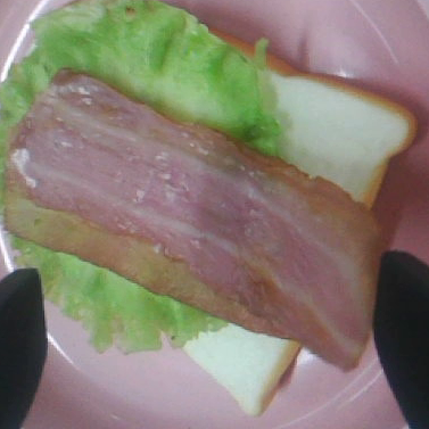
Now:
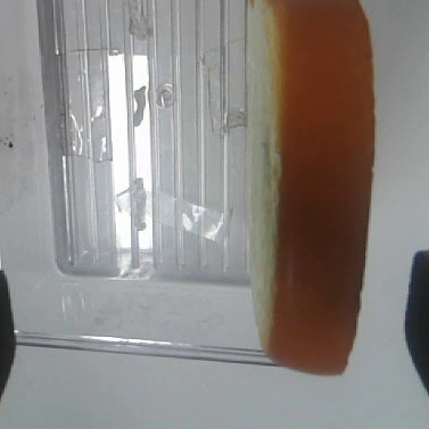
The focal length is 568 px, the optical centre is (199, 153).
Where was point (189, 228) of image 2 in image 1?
out of view
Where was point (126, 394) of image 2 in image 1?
out of view
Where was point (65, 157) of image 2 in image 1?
out of view
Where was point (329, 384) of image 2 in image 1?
out of view
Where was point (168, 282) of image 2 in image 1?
out of view
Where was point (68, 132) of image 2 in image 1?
out of view
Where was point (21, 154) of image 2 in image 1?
out of view
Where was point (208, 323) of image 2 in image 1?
out of view
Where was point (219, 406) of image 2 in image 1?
out of view
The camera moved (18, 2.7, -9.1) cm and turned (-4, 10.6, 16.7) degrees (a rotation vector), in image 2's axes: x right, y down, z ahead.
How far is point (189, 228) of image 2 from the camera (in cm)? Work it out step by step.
Match in image 1: out of view, so can't triangulate
Depth by eye ≈ 27.1 cm
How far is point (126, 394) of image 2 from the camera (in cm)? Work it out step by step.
Match in image 1: out of view, so can't triangulate
Depth by eye ≈ 29.6 cm
